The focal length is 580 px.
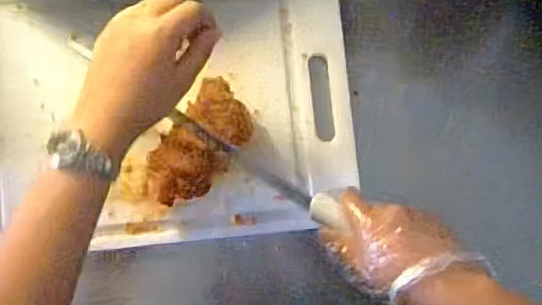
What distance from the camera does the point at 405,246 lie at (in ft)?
1.353

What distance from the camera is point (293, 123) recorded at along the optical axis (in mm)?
551

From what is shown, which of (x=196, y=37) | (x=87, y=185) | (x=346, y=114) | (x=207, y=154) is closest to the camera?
(x=87, y=185)

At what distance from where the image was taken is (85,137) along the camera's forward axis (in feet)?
1.305

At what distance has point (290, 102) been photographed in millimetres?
552

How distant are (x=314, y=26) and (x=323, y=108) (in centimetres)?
7.9

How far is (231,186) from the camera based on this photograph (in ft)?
1.750

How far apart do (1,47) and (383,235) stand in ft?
1.238

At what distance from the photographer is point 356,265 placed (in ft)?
1.424

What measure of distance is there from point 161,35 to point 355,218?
19.4cm

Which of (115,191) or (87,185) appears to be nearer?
(87,185)

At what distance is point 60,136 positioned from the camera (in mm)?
399

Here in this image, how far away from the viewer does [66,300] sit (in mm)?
394

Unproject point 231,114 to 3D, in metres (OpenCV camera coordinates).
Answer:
(-0.035, -0.033, 0.514)

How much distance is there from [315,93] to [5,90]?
0.932 ft

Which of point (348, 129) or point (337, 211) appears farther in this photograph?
point (348, 129)

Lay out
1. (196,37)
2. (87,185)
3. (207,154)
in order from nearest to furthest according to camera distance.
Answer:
1. (87,185)
2. (196,37)
3. (207,154)

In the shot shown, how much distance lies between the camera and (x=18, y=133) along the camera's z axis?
522 millimetres

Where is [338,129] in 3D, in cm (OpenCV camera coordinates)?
(6.5, -2.2, 55.5)

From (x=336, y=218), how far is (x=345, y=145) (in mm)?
122

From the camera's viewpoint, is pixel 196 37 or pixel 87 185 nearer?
pixel 87 185

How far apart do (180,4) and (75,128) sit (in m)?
0.115

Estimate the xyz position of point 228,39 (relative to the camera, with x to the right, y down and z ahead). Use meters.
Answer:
(-0.039, -0.106, 0.554)
